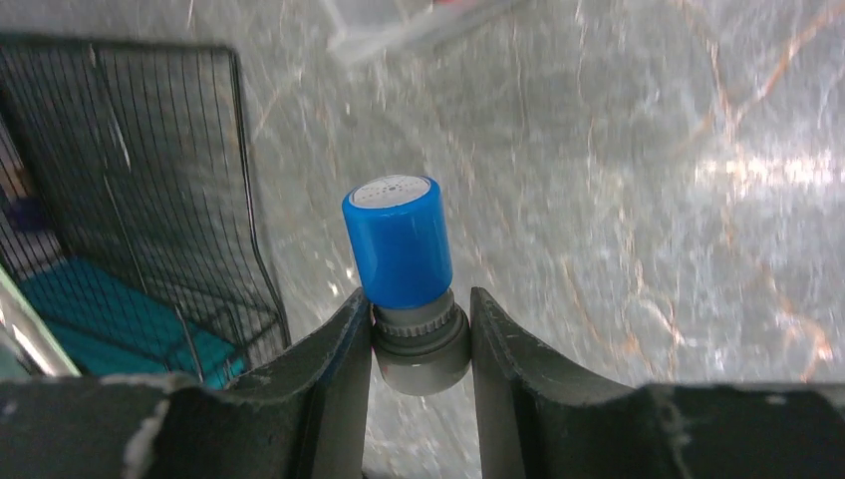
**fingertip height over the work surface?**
~12.2 centimetres.

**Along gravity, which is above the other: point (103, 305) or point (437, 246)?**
Point (437, 246).

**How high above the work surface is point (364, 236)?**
~14.8 centimetres.

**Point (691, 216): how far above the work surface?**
~0.0 centimetres.

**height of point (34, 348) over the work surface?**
~16.4 centimetres.

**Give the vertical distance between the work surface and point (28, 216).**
~1.8 centimetres.

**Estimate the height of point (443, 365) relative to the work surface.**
~14.5 centimetres.

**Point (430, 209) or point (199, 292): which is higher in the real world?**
Point (430, 209).

